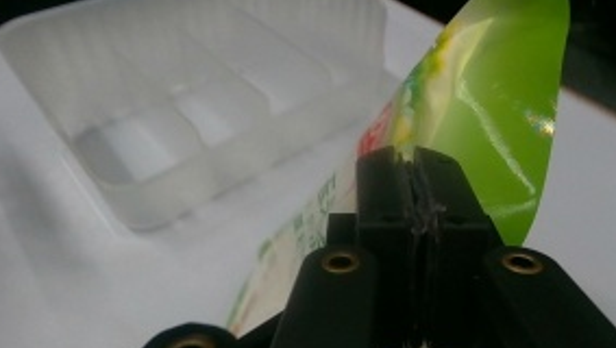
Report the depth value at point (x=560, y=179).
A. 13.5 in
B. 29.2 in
A.

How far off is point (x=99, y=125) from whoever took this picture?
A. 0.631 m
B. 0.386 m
B.

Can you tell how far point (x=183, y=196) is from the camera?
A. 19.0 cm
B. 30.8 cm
B.

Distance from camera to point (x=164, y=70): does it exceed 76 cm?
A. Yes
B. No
B.

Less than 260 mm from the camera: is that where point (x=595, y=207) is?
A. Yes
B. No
B.

